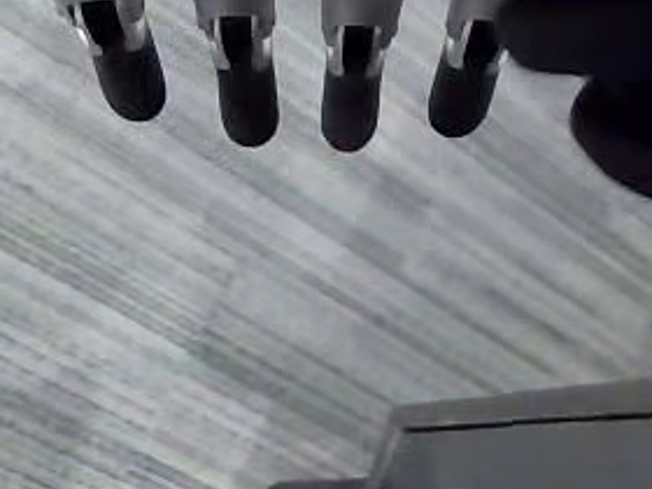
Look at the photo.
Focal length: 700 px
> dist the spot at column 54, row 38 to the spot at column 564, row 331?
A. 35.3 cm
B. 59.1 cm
B. 59.1 cm
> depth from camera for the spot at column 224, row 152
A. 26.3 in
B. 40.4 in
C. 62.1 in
A. 26.3 in
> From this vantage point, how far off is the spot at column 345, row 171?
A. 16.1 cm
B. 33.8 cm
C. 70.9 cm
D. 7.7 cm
C. 70.9 cm
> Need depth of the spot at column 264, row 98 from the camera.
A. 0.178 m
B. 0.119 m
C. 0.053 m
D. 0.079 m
A. 0.178 m
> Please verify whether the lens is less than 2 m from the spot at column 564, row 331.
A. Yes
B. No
A. Yes
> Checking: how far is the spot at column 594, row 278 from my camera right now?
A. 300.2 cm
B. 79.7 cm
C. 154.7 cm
B. 79.7 cm
